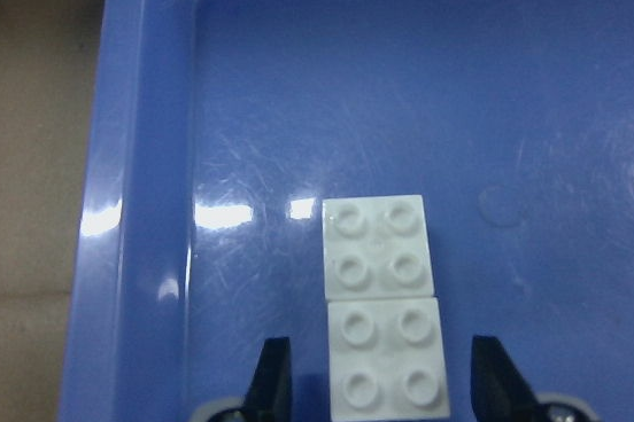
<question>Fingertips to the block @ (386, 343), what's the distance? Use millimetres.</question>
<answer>12</answer>
